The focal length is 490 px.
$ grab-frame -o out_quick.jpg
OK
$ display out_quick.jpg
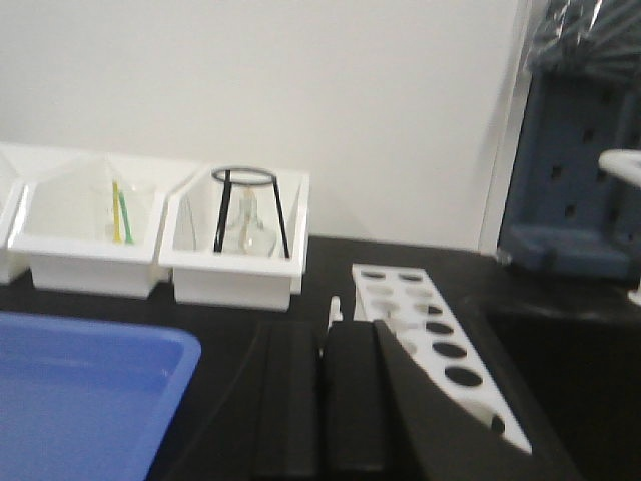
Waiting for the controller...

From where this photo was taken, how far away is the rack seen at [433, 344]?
Approx. 0.337 meters.

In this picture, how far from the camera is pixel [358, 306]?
Approx. 0.413 meters.

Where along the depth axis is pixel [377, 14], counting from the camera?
Approx. 0.721 meters.

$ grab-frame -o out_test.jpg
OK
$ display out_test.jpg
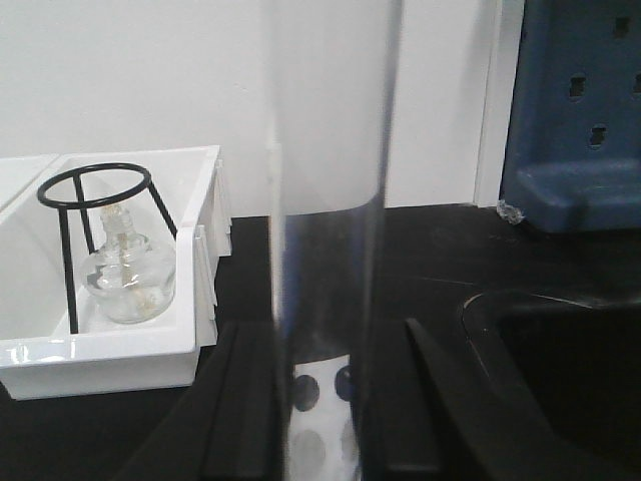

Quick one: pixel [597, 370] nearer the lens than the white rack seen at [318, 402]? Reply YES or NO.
NO.

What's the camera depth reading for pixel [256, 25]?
Approx. 0.501 meters.

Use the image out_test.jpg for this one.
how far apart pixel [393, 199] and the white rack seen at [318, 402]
Approx. 0.519 meters.

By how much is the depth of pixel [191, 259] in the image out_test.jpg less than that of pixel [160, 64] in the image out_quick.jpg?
0.426 meters.

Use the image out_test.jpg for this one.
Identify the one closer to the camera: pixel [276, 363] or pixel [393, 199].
Pixel [276, 363].

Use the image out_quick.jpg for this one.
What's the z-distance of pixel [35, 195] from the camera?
Approx. 0.554 meters.

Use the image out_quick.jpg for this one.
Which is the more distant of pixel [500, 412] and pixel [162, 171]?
Pixel [162, 171].

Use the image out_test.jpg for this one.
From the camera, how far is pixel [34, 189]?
Approx. 0.403 meters.

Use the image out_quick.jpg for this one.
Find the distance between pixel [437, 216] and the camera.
Approx. 0.812 meters.

